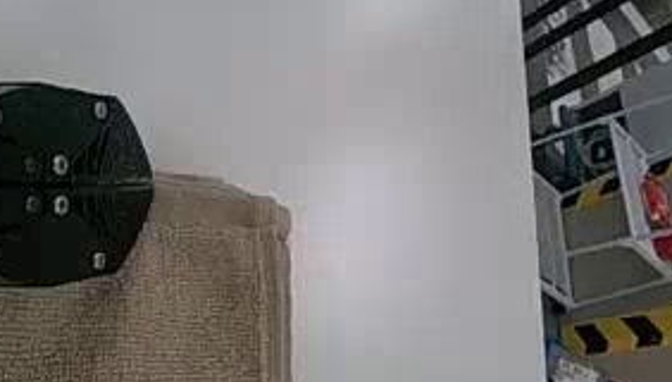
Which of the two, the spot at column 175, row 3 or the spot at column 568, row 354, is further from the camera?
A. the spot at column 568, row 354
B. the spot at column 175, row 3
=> A.
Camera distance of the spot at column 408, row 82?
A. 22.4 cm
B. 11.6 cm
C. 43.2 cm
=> C.
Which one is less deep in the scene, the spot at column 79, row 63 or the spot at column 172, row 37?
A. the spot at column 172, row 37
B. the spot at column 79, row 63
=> B.
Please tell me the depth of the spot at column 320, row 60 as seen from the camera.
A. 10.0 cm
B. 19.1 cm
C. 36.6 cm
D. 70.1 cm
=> C.
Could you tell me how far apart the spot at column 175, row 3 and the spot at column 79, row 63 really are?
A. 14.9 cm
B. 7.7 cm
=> B.
